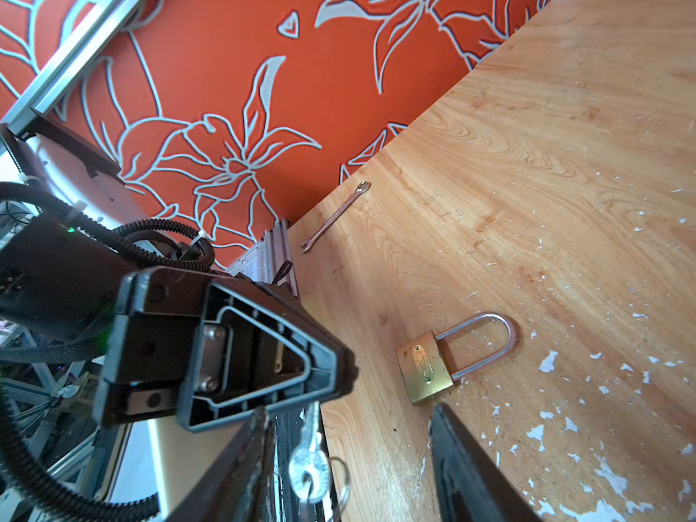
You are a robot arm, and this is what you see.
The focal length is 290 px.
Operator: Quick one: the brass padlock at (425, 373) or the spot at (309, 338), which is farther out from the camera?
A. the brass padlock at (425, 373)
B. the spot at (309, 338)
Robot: A.
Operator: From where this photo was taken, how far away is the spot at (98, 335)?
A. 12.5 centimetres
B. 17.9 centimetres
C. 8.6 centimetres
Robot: B.
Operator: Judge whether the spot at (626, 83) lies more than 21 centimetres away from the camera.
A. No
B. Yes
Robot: B.
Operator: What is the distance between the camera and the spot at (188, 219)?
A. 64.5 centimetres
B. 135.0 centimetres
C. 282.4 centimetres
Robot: A.
